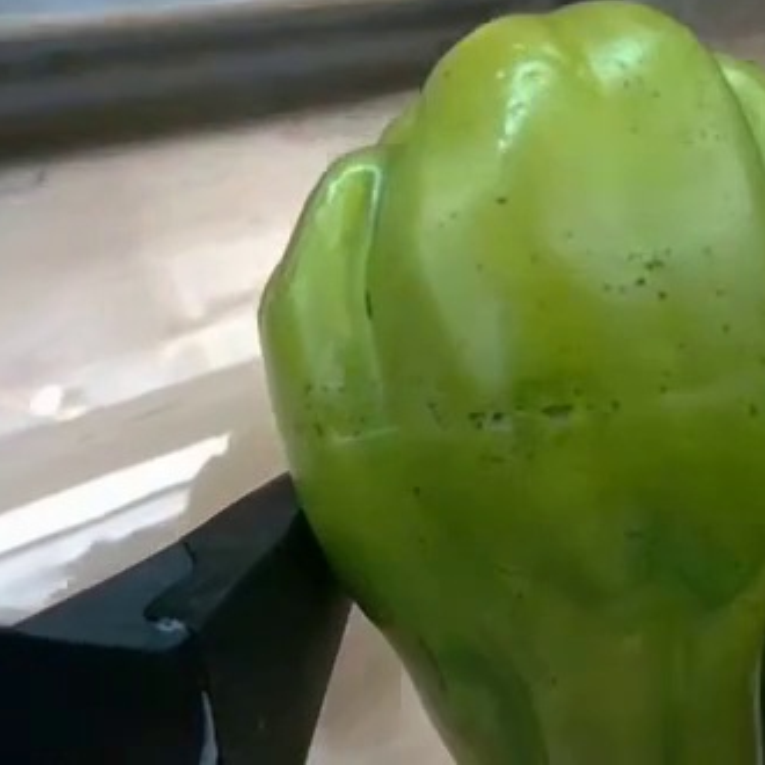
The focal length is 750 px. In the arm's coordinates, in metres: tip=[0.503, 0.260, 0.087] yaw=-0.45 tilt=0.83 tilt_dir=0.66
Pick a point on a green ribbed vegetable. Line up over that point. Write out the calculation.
Green ribbed vegetable: at (580, 372)
Going straight down, the gripper lands at: (551, 486)
Offset right in the image ≈ -0.019 m (measured in the arm's xy plane; from this camera angle, the point appears right of the landing spot)
Offset up in the image ≈ 0.002 m
Image right, in the arm's axes = (cos(yaw), sin(yaw)) = (cos(-0.45), sin(-0.45)) = (0.900, -0.435)
Image up, in the arm's axes = (-sin(yaw), cos(yaw)) = (0.435, 0.900)
Move = offset right × image right + offset up × image up = -0.019 × (0.900, -0.435) + 0.002 × (0.435, 0.900) = (-0.016, 0.010) m
Goal = tip + move = (0.503, 0.260) + (-0.016, 0.010) = (0.487, 0.270) m
Length of the move = √((-0.016)² + 0.010²) = 0.019 m
Lined up before moving (within 0.02 m)? 0.019 < 0.02, so yes
